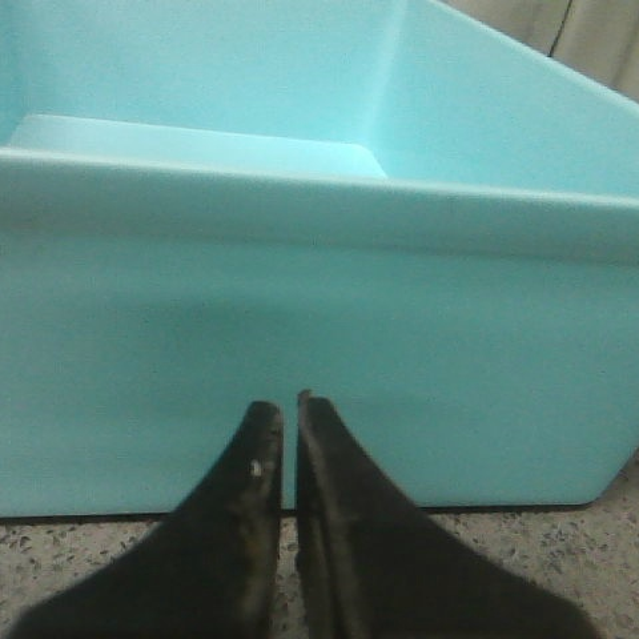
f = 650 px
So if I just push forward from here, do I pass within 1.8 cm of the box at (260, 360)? yes
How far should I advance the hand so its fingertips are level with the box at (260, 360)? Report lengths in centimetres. 3.7 cm
